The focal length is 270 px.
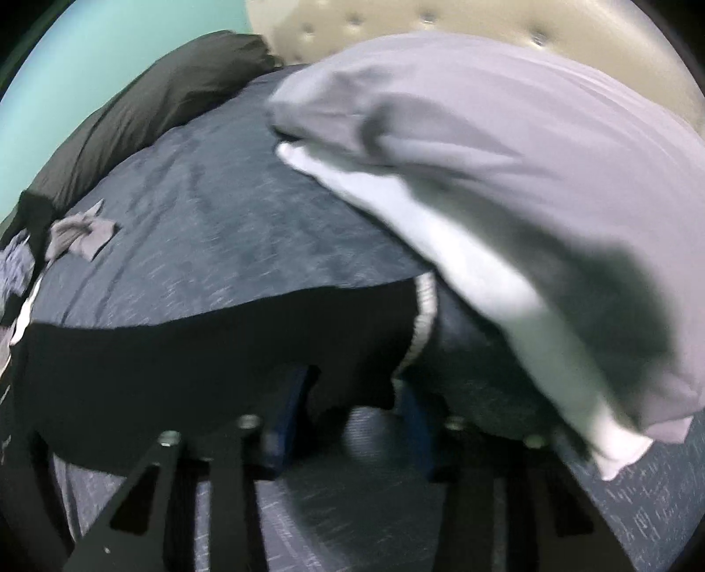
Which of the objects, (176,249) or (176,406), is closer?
(176,406)

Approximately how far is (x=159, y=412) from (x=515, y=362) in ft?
0.640

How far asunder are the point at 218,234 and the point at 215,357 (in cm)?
12.2

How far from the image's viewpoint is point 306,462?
10.0 cm

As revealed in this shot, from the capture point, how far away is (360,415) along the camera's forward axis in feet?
0.345

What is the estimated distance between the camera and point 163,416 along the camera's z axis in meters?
0.117

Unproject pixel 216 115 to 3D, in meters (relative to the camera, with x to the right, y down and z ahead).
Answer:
(-0.329, -0.453, 0.479)

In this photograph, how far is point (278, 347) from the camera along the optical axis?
0.139 metres

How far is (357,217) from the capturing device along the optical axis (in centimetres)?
18.7

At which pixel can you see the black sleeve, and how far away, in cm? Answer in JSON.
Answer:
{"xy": [220, 361], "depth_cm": 13.9}

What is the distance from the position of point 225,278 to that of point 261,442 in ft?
0.464

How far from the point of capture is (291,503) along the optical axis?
0.091 m

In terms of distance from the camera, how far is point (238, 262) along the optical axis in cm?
18.7

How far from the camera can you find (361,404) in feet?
0.354

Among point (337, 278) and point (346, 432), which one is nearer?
point (346, 432)

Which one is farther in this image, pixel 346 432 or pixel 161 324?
pixel 161 324

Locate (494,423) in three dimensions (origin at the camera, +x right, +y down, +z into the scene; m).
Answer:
(0.065, 0.055, 0.103)

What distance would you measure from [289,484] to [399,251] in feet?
0.462
